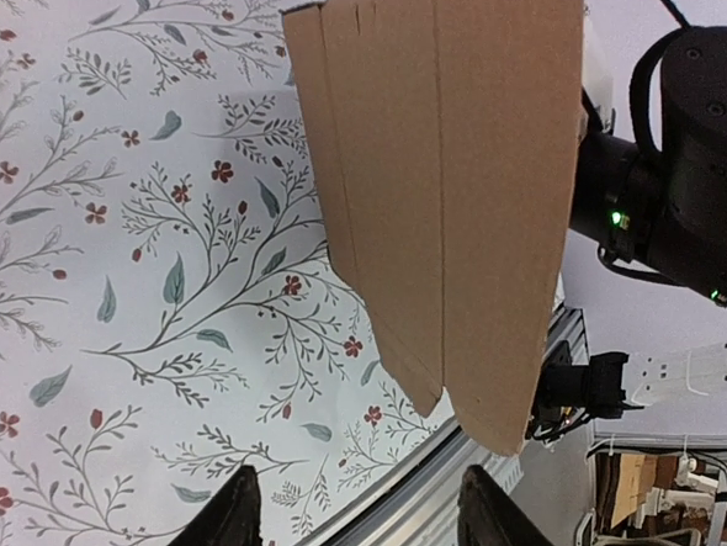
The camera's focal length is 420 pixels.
Between the surface at 287,345 and the surface at 219,47, the distance is 234mm.
Of the surface at 44,74 and the surface at 219,47, nearest the camera position is the surface at 44,74.
Of the surface at 287,345 and the surface at 139,263, the more remote from the camera is the surface at 287,345.
The depth of the surface at 410,237 is 193mm.
Seen from the camera, the surface at 250,3 lies at a depth of 303mm.
Measured from the camera, the surface at 242,383 is 266mm away.
